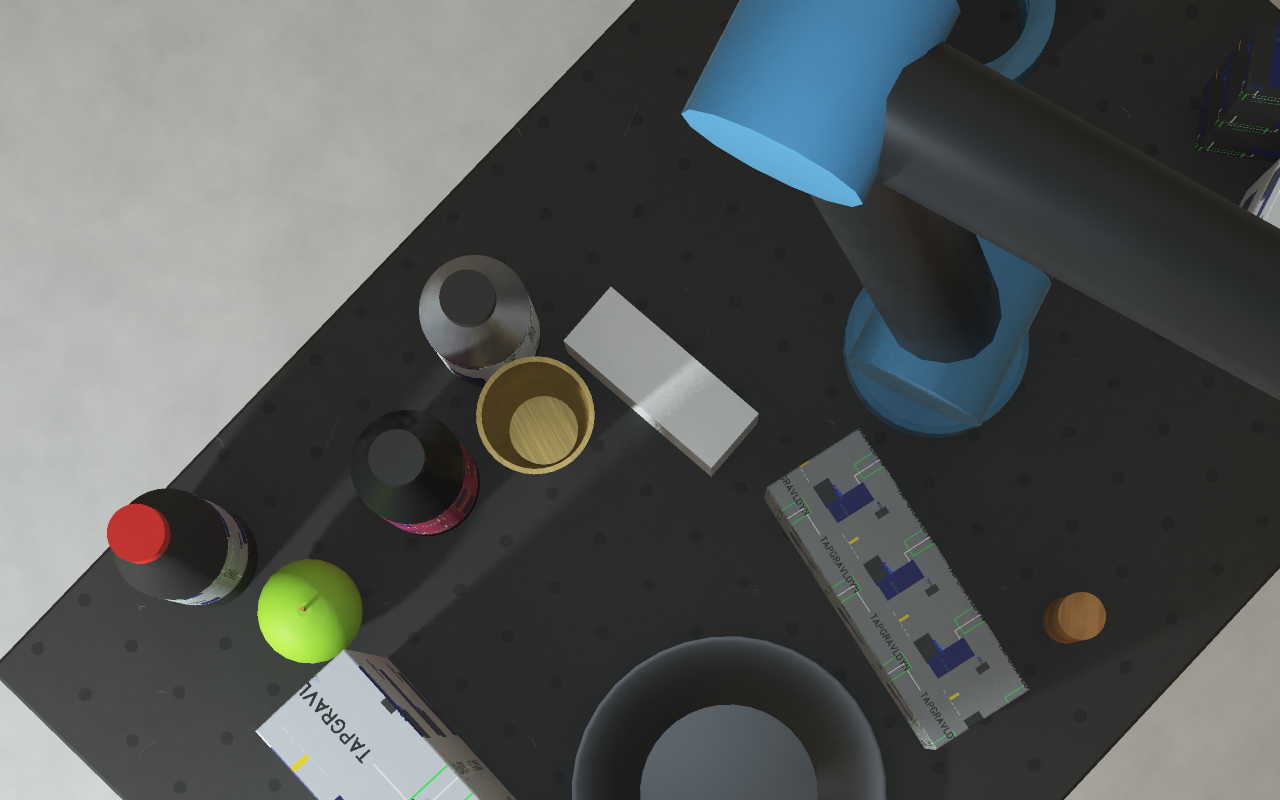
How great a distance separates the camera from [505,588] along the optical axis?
183.7cm

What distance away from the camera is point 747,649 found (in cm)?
181.5

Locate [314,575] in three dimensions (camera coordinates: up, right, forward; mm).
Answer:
(-100, -186, 1791)

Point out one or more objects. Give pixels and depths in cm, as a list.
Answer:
- bottle (478, 317): 167.9 cm

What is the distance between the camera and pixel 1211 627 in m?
1.83

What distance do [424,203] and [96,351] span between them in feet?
0.97

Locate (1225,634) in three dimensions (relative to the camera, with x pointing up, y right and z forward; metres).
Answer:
(-0.190, 0.474, 2.538)

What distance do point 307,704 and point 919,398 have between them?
0.38 metres

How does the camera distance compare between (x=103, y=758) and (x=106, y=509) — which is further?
(x=106, y=509)

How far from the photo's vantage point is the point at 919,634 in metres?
1.74

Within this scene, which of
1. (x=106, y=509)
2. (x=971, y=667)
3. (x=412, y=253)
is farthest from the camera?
(x=106, y=509)

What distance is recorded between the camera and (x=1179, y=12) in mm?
1863

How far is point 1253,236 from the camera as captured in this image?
49.64 inches

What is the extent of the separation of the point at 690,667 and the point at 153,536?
14.04 inches

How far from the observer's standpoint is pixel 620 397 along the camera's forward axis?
1839 mm

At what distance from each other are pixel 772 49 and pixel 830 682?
2.177 feet

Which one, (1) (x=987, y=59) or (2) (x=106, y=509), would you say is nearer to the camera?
(1) (x=987, y=59)

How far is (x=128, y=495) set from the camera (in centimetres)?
256.9
